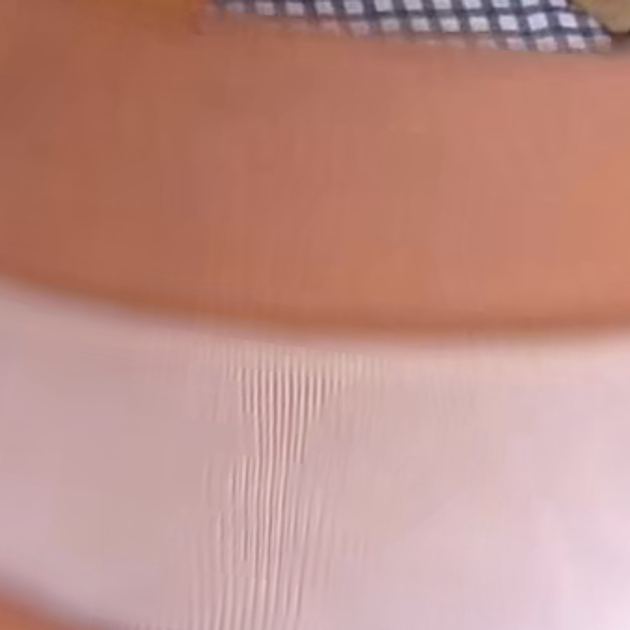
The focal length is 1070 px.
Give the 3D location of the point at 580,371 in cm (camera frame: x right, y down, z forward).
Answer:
(3.5, 0.7, 15.1)

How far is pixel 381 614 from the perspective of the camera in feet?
0.543

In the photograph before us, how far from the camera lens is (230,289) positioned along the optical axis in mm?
144

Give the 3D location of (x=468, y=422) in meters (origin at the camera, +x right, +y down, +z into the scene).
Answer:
(0.020, 0.014, 0.153)

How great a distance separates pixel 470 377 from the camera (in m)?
0.151

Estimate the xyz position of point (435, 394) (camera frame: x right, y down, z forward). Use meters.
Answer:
(0.016, 0.010, 0.152)

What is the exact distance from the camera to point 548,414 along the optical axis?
0.503ft

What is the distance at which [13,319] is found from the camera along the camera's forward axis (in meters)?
0.139

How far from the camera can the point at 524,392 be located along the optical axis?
152 mm

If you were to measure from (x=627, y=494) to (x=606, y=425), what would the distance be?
11mm

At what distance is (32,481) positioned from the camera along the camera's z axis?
151mm

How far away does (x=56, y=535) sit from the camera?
156mm

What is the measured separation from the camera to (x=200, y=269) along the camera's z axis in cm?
14.2
